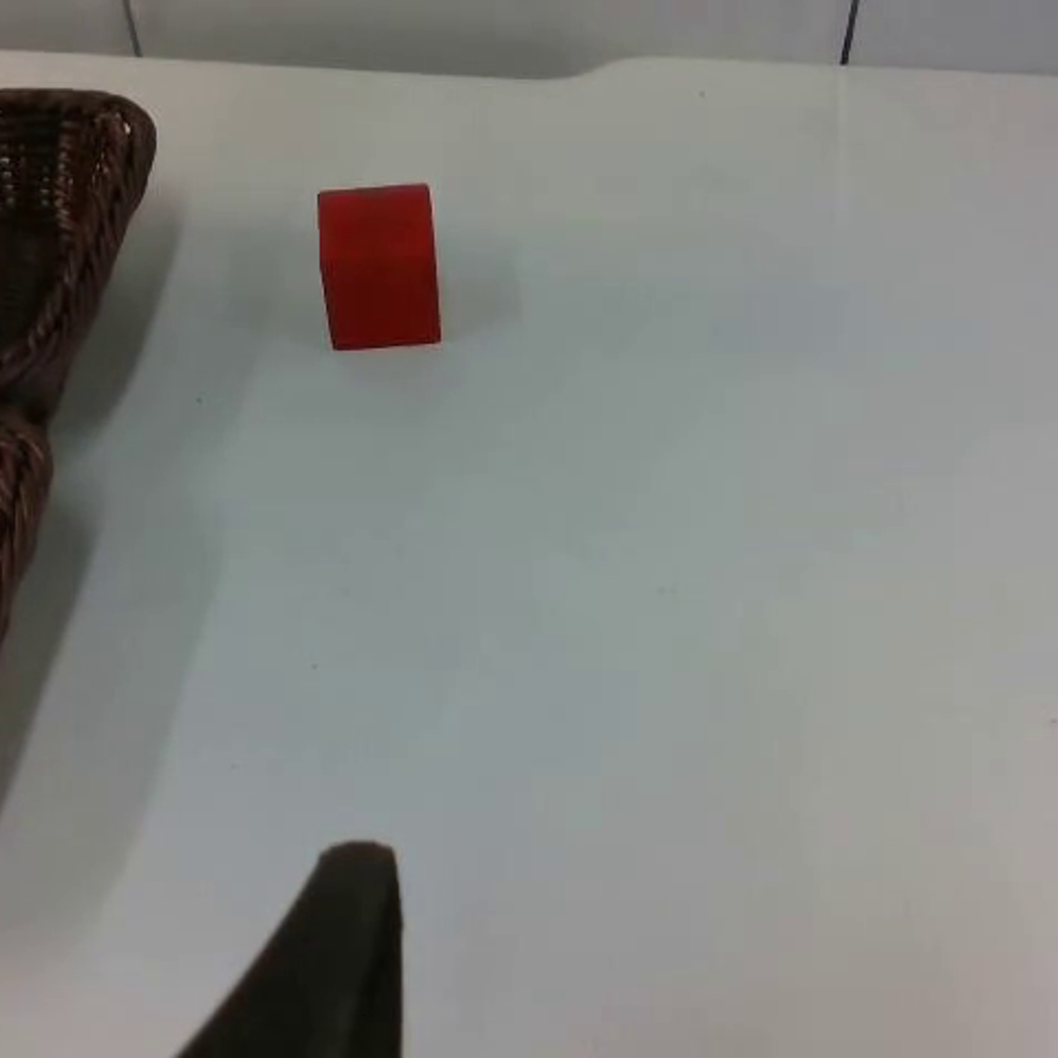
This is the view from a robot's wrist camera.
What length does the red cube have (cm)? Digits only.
6.8

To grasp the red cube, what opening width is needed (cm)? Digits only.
4.6

